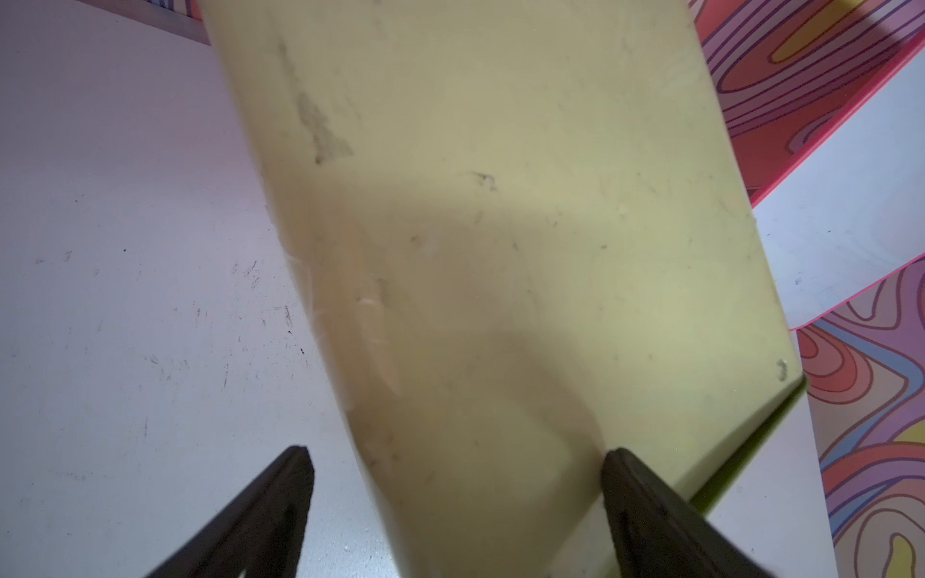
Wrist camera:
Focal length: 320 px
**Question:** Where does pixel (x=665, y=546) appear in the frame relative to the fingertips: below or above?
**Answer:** Below

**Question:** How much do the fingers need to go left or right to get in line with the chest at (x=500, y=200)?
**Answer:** 1.1 cm to the right

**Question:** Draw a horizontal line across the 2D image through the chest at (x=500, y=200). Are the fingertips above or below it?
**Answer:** Below

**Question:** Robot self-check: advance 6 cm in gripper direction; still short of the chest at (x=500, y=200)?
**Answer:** No

